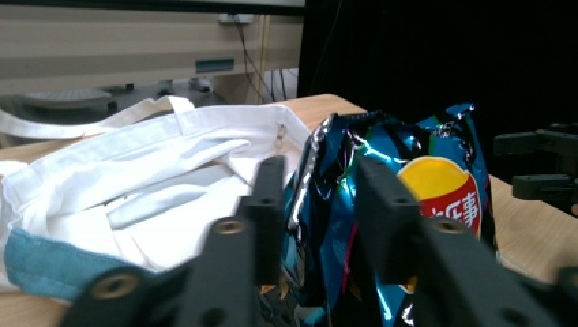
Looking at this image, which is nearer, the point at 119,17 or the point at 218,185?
the point at 218,185

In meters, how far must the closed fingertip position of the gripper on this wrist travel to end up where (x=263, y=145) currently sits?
0.284

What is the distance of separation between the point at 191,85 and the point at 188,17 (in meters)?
0.882

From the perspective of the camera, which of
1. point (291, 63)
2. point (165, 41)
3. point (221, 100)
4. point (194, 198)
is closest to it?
point (194, 198)

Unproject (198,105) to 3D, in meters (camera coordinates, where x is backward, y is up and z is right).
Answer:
(-1.967, 0.387, -0.606)

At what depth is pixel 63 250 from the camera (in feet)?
0.542

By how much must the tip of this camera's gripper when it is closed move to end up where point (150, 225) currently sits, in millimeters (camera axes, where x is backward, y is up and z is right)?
(-188, -56, -152)

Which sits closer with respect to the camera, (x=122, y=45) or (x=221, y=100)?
(x=122, y=45)

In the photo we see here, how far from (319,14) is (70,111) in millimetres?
1505

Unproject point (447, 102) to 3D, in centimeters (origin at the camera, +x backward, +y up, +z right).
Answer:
(-130.3, 27.0, 70.1)

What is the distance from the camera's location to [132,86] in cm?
201.2

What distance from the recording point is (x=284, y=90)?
201.4 cm

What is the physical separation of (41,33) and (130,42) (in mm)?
292

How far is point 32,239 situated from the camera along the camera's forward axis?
16.4 cm

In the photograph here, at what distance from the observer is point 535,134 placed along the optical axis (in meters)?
0.340

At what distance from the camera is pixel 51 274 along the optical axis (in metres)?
0.165

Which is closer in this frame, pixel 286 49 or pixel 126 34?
pixel 126 34

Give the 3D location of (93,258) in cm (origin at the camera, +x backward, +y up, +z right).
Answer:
(-16.5, -5.3, -11.1)

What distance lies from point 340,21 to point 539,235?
1.288 meters

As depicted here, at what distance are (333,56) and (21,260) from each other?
152.0 centimetres

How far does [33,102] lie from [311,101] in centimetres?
166.5

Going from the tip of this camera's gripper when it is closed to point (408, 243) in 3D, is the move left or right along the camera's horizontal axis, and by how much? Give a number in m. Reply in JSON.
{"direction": "right", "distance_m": 0.022}

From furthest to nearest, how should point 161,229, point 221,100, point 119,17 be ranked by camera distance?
point 221,100 > point 119,17 > point 161,229

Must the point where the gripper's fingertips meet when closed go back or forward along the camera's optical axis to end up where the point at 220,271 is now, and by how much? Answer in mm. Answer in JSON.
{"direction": "back", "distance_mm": 58}

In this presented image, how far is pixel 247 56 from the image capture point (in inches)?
64.04

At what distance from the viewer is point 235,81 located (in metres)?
1.933

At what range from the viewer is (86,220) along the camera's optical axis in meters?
0.281
